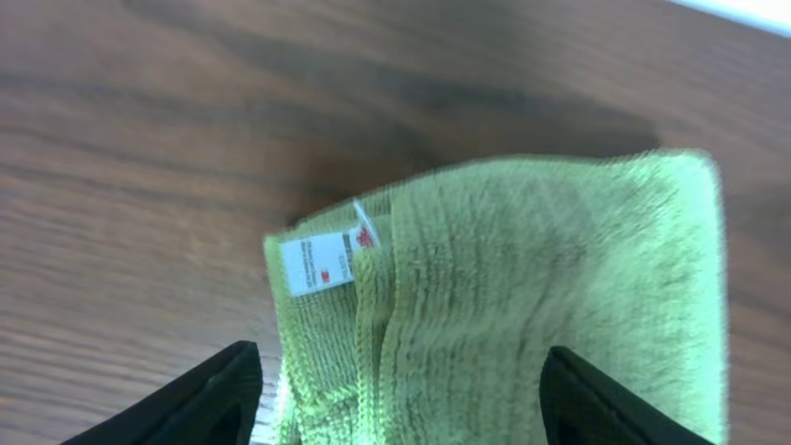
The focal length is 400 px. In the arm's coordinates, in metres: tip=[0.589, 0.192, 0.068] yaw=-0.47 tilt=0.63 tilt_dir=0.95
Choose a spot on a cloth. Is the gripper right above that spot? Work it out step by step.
Cloth: pixel (545, 252)
Going straight down, the gripper lands at: (383, 345)
Error right in the picture ~ 0.054 m
Error up in the picture ~ 0.031 m
Picture right, in the arm's axes = (cos(yaw), sin(yaw)) = (cos(-0.47), sin(-0.47)) = (0.892, -0.453)
Picture up, in the arm's axes = (-sin(yaw), cos(yaw)) = (0.453, 0.892)
Move = error right * picture right + error up * picture up = 0.054 * (0.892, -0.453) + 0.031 * (0.453, 0.892) = (0.062, 0.003) m
New position = tip + move = (0.589, 0.192) + (0.062, 0.003) = (0.651, 0.195) m
Distance to move = sqrt(0.062**2 + 0.003**2) = 0.062 m
Lined up (within 0.02 m)? 0.062 >= 0.02, so no
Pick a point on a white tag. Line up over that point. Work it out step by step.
White tag: pixel (317, 255)
Going straight down, the gripper lands at: (383, 345)
Error right in the picture ~ -0.023 m
Error up in the picture ~ 0.029 m
Picture right, in the arm's axes = (cos(yaw), sin(yaw)) = (cos(-0.47), sin(-0.47)) = (0.892, -0.453)
Picture up, in the arm's axes = (-sin(yaw), cos(yaw)) = (0.453, 0.892)
Move = error right * picture right + error up * picture up = -0.023 * (0.892, -0.453) + 0.029 * (0.453, 0.892) = (-0.007, 0.036) m
New position = tip + move = (0.589, 0.192) + (-0.007, 0.036) = (0.582, 0.228) m
Distance to move = sqrt((-0.007)**2 + 0.036**2) = 0.037 m
Lined up before moving (within 0.02 m)? 0.037 >= 0.02, so no
